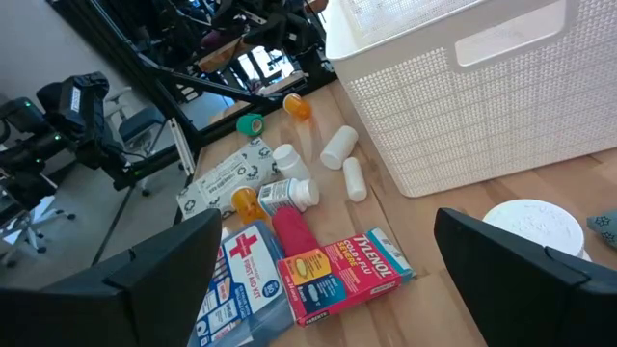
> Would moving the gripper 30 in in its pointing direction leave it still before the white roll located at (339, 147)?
No.
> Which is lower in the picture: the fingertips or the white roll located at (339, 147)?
The fingertips.
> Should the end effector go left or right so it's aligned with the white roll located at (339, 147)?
Right.
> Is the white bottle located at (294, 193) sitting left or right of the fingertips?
Left.
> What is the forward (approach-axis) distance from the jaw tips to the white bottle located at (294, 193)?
12.5 in.
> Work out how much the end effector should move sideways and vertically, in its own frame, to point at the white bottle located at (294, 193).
Left: 1.2 in, then down: 5.2 in.
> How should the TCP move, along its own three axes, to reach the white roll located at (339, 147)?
Right: 1.6 in, then down: 3.3 in, then forward: 15.4 in.
